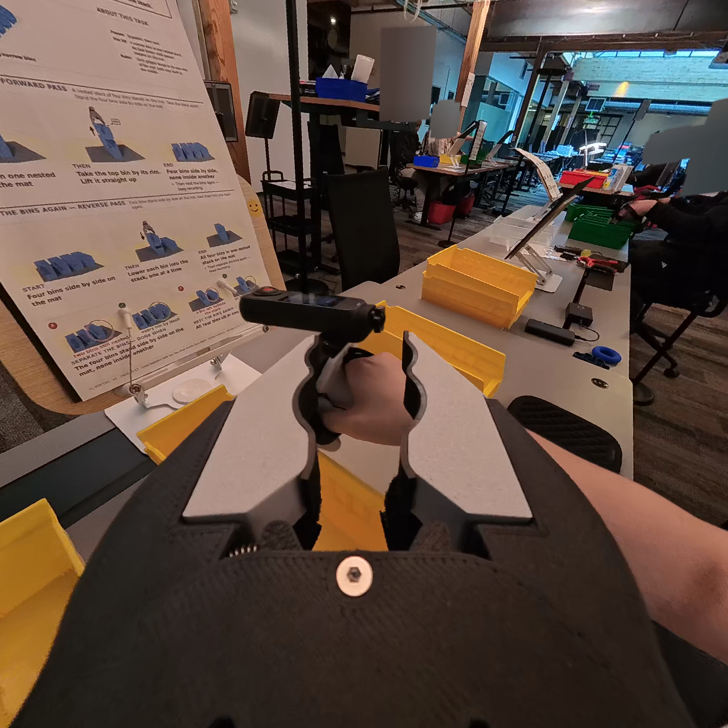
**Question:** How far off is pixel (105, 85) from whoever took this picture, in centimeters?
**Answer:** It's roughly 32.0 cm from the lens.

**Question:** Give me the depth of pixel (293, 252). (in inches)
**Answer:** Looks like 111.8 in.

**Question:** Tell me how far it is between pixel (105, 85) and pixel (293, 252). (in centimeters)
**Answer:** Estimated: 265.7 cm.

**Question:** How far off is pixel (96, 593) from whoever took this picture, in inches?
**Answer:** Somewhere near 2.0 in.

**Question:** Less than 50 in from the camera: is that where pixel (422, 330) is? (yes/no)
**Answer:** yes

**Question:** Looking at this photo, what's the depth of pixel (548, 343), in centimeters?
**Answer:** Pixel (548, 343) sits about 87.5 cm away.

